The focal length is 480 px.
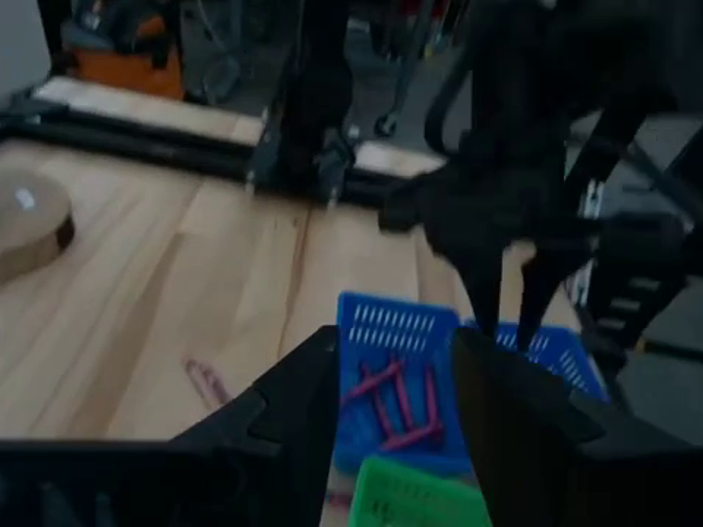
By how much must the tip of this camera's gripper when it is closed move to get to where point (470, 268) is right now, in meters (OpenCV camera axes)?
(0.068, -0.017, 0.207)

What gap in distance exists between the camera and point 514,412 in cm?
7.3

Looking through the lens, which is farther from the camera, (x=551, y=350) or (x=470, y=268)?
(x=551, y=350)

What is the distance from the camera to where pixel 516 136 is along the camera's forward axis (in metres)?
0.26

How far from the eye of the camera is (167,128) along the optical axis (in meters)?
0.66

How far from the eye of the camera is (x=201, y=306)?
0.45 metres

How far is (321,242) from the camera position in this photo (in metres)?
0.56

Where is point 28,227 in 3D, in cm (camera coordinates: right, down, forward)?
(-30.2, -3.3, 44.3)

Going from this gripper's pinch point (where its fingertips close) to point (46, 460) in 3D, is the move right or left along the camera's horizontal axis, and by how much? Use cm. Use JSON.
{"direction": "left", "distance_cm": 3.3}

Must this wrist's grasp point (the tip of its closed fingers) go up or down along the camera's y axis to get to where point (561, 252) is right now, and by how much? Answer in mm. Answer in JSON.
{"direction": "up", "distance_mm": 26}

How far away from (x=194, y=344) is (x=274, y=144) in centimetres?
29.9

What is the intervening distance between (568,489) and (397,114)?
2823 mm

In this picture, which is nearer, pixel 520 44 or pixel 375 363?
pixel 520 44

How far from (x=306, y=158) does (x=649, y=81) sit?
17.28 inches

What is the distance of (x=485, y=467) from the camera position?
0.09 m

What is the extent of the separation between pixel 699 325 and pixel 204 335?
2.24 meters

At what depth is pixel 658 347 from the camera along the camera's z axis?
1.82 m

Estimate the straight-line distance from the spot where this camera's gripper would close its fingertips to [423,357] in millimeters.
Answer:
356

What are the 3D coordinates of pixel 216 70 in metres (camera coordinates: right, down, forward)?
(-0.775, -1.103, 2.725)

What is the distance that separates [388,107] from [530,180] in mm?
2691

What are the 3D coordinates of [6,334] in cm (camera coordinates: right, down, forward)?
(-28.5, 5.9, 39.1)

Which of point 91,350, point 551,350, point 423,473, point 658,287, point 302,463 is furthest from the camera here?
point 658,287

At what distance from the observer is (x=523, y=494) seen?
72 millimetres

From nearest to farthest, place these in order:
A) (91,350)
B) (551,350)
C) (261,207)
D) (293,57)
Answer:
(91,350) → (551,350) → (293,57) → (261,207)

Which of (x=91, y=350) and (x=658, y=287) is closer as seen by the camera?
(x=91, y=350)

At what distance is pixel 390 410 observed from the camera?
0.41m

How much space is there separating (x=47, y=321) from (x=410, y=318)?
1.045 ft
